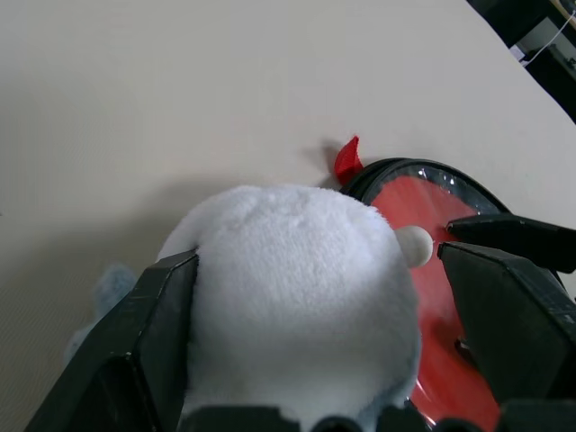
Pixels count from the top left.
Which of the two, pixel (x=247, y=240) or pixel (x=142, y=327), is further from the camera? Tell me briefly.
Pixel (x=247, y=240) is the more distant one.
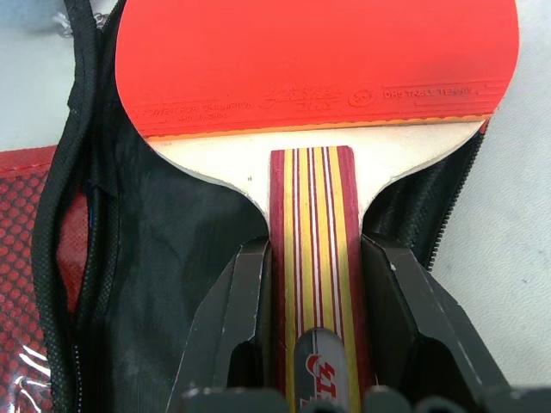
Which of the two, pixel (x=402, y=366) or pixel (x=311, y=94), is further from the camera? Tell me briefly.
Pixel (x=311, y=94) is the more distant one.
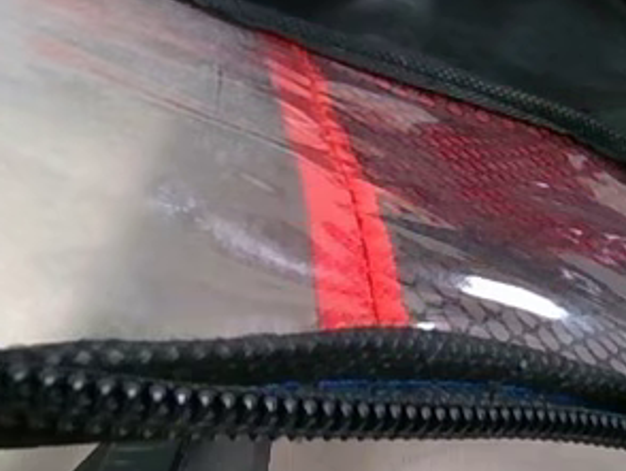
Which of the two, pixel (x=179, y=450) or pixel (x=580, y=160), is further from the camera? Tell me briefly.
Pixel (x=580, y=160) is the more distant one.
